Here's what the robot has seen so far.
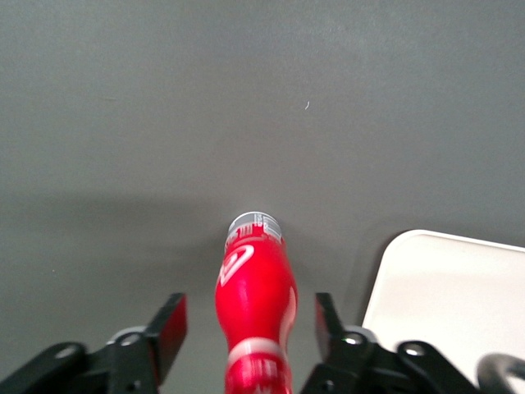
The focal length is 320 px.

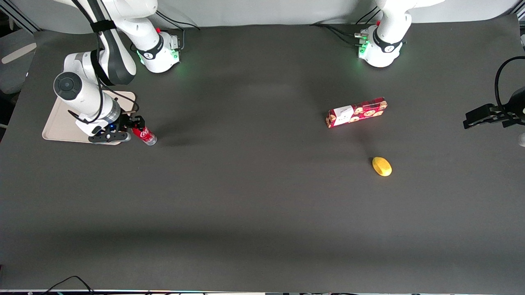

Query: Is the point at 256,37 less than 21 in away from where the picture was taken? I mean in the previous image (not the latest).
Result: Yes
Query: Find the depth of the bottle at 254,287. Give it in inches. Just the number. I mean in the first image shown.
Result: 5.7
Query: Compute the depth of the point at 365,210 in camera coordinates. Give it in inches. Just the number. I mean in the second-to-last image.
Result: 11.7
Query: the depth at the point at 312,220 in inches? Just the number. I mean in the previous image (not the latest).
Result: 11.7
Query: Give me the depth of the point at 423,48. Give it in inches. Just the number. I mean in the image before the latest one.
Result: 10.4
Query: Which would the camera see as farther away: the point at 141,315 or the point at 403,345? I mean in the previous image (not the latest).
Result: point at 141,315
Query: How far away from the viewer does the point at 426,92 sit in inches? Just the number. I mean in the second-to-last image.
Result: 10.8
